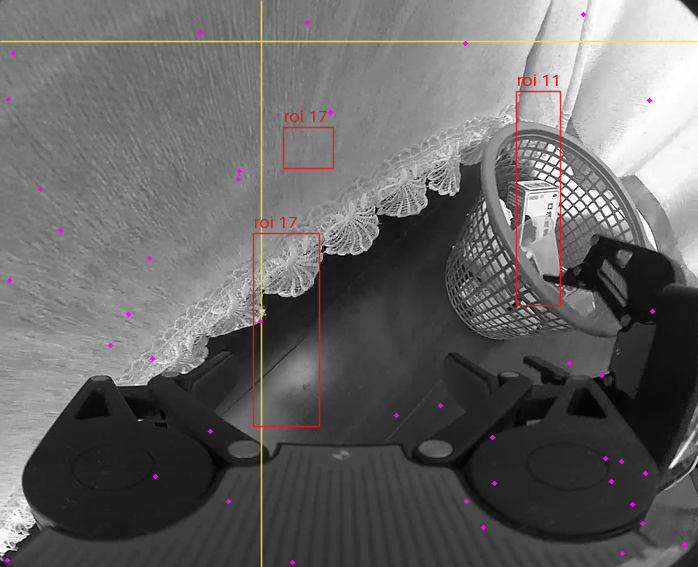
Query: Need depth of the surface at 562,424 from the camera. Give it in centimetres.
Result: 6.2
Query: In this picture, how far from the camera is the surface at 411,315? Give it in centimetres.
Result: 39.1
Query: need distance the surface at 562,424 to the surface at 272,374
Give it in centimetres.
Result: 33.9
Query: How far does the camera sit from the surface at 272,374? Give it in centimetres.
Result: 36.3
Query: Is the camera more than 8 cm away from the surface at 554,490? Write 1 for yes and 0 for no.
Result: 0
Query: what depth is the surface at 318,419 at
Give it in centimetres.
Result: 35.2
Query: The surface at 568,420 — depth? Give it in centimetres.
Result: 6.3
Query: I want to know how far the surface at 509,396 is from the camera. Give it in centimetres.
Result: 8.0
